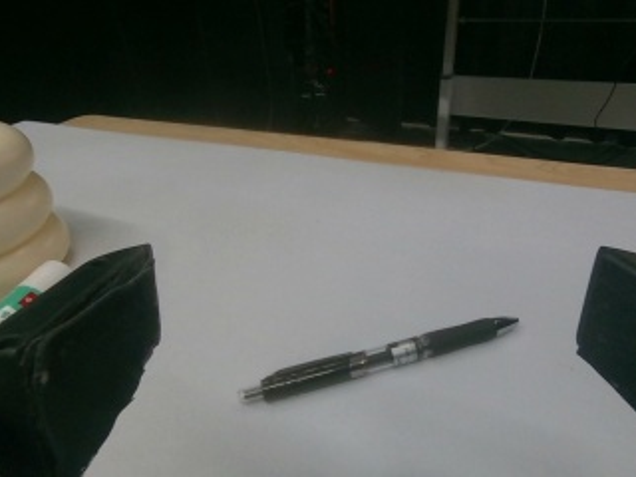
Prompt: How far is the black pen located at (380, 360) from where the picture was taken? Measure in centimeters. Just the number.
Response: 21.3

Prompt: What's the depth of the surface at (322, 380) in this frame? Measure in centimeters. Just the number.
Response: 20.7

Prompt: Depth of the surface at (261, 26) from the viewer? Measure in centimeters. Just the number.
Response: 144.1

Prompt: The surface at (422, 118) vs the surface at (537, 317), which is nearer the lens?
Response: surface at (537, 317)

Prompt: Is it the case that the surface at (422, 38) is closer to the camera than the surface at (52, 257)?
Response: no

